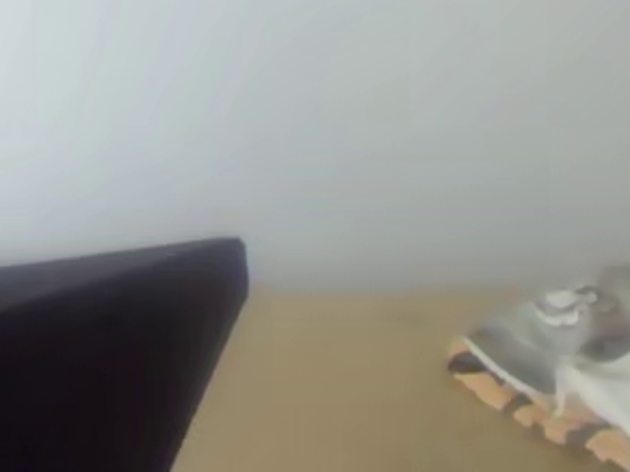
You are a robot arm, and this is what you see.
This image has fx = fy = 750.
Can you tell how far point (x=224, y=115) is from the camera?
about 78.3 centimeters
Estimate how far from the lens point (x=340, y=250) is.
about 81.0 centimeters
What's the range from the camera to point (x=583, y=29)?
about 67.7 centimeters
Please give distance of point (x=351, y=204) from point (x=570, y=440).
about 43.2 centimeters
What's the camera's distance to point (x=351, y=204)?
about 78.9 centimeters
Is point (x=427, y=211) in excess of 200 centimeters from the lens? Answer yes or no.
no
